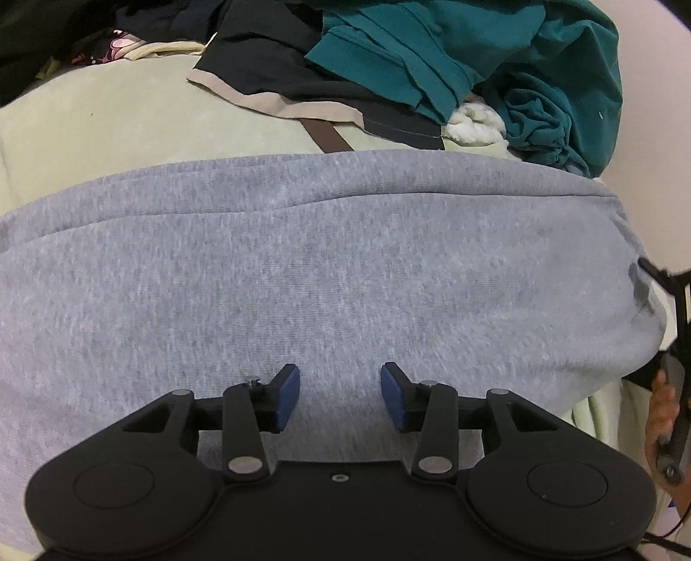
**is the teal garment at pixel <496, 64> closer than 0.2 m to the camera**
no

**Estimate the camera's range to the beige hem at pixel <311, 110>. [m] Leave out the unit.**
0.253

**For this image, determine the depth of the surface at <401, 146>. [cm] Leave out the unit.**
27.5

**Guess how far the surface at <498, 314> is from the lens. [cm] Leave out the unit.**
17.3

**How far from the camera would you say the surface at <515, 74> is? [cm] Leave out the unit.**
30.9

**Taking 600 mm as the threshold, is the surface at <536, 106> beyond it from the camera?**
no

